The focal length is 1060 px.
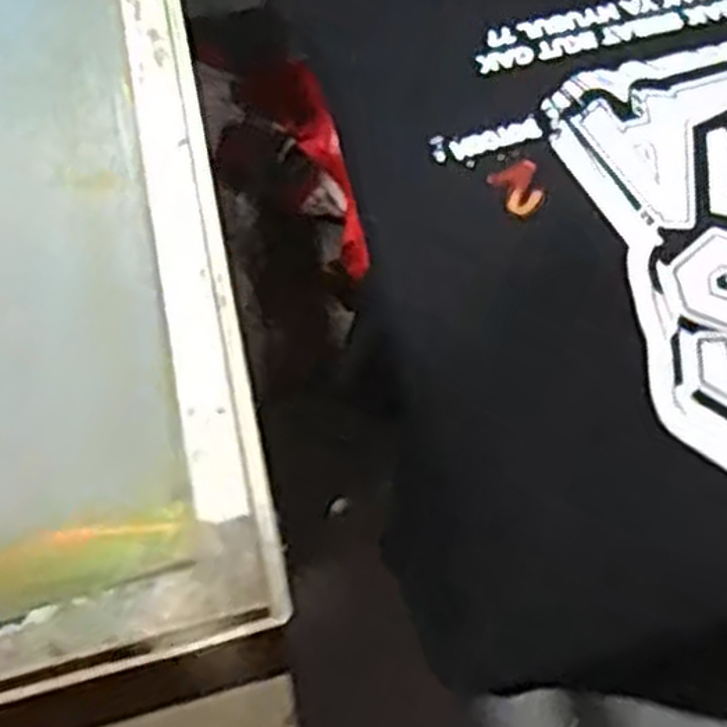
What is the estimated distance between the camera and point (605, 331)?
58.0cm

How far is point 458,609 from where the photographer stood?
0.595m

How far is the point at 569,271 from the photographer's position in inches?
23.44

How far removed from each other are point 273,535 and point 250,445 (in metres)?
0.046

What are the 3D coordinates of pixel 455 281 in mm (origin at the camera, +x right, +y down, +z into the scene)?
(55, -50, 625)

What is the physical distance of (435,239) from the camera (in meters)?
0.632

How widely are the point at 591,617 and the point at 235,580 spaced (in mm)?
178

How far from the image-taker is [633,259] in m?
0.586

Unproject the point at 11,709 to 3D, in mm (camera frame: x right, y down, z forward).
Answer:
(-153, 147, 514)

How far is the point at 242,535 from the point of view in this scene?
522 mm

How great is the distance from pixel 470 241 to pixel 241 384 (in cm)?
16.4

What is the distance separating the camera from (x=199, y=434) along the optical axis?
0.537 m

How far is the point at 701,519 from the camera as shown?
539 millimetres

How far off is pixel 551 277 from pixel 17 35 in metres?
0.363

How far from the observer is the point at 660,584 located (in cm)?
54.2

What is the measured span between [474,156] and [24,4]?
0.301 m

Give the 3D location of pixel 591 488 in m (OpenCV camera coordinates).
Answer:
(0.120, 0.063, 0.569)
